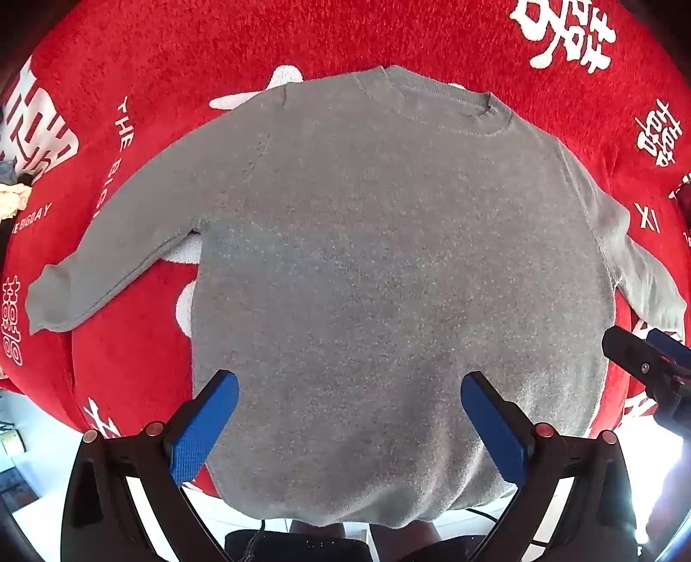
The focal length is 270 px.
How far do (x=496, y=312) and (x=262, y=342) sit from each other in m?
0.175

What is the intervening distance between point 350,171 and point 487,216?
120 mm

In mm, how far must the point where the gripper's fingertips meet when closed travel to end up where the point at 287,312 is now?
70

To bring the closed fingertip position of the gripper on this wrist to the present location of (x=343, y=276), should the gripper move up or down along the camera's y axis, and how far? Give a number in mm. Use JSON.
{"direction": "up", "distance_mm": 47}

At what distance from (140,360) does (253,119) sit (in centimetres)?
25.3

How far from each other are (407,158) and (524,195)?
0.119 metres

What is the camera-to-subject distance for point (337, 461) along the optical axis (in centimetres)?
16.8

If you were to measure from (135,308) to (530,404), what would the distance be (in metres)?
0.360

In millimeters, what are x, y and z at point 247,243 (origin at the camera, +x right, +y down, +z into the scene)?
(-74, -37, 189)

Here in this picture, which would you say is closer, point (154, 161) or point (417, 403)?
point (417, 403)

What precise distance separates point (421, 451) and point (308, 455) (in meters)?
0.082

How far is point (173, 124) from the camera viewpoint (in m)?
0.233

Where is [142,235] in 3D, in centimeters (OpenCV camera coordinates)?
(-19.5, -5.5, 19.9)

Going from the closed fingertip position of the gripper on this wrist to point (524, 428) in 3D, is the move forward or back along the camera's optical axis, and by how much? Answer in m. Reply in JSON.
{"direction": "back", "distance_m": 0.067}

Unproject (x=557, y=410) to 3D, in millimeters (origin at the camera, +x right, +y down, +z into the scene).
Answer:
(195, 108, 173)

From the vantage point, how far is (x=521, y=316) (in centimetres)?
18.2

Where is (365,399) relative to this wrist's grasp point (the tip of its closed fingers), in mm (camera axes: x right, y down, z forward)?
(13, 38, 44)

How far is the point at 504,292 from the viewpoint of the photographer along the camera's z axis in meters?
0.186

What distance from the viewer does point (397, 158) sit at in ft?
0.667

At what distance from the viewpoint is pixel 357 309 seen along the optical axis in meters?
0.183

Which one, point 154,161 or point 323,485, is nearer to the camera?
point 323,485

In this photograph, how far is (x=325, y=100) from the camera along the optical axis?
213 millimetres

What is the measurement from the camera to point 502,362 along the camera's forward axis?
0.576 ft

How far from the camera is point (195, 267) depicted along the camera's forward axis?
197mm
